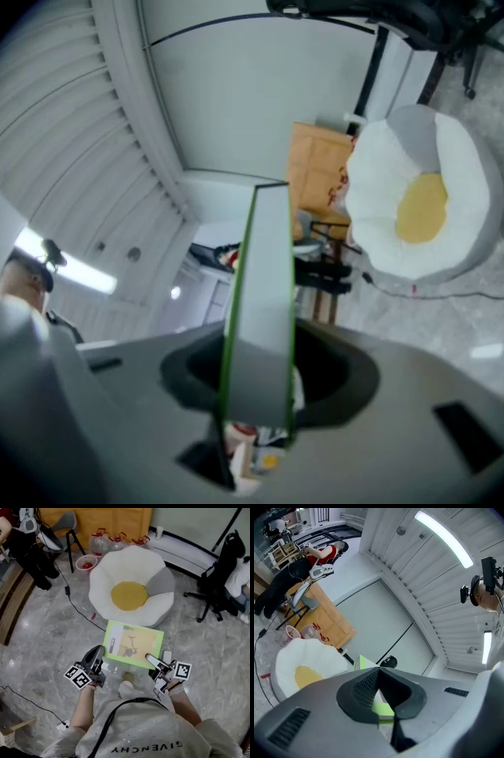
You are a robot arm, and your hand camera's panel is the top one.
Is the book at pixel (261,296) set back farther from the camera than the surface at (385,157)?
nope
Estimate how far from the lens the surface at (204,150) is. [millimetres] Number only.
1716
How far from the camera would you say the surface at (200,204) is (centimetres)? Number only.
247.6
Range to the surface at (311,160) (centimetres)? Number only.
118.6
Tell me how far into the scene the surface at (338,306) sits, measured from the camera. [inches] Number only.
61.4
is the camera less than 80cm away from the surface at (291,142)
nope
